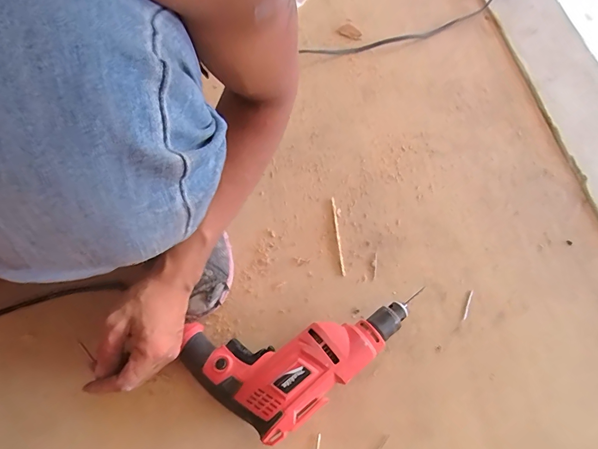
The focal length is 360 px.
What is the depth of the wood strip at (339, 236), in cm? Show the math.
Edges: (332, 197), (343, 276)
Real span ≈ 11.4 cm
Span in the image = √((343 − 332)² + (276 − 197)²) = 80 px
Depth = focal length × real span / span in the image = 360 × 11.4 / 80 = 51.3 cm
